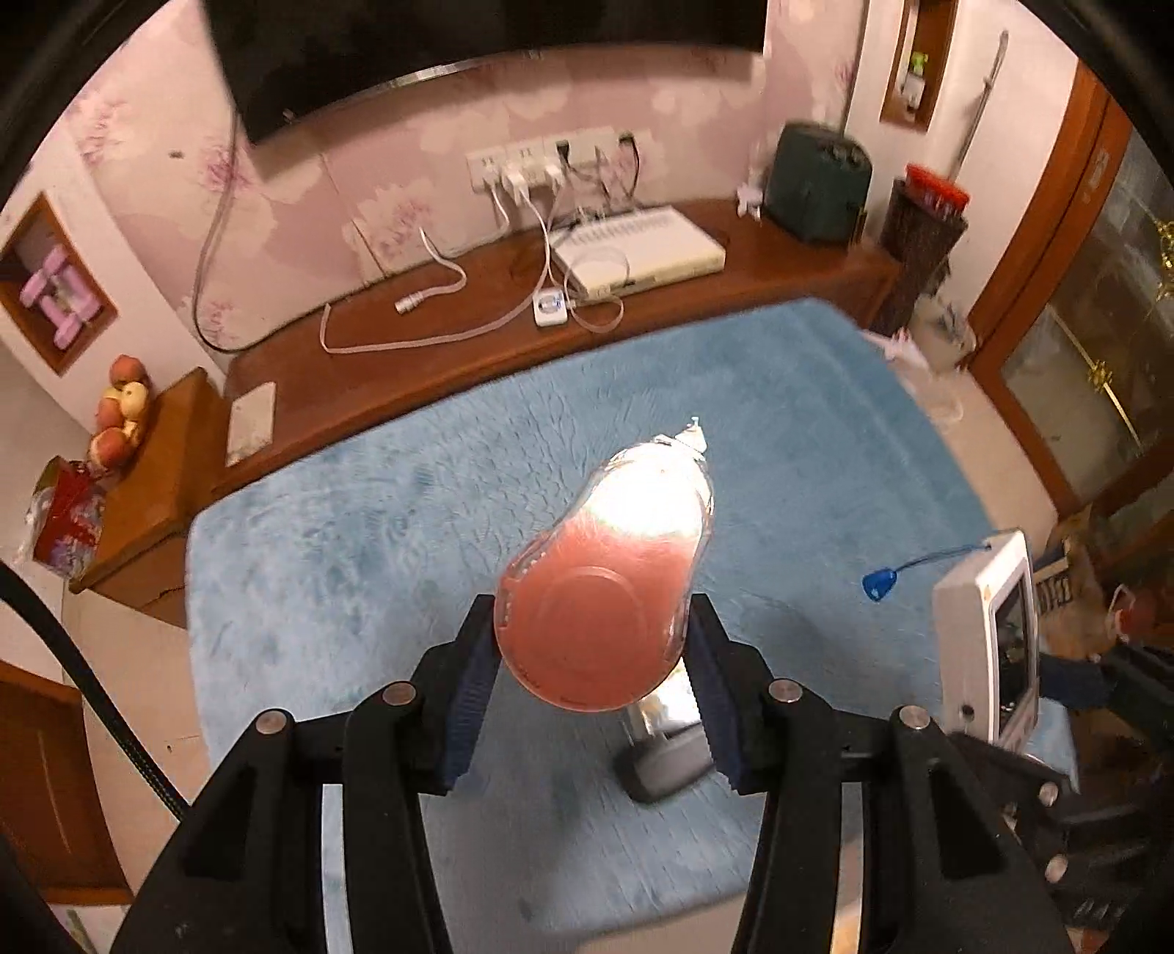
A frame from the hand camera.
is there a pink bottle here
yes
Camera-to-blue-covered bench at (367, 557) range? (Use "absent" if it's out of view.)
approx. 28 centimetres
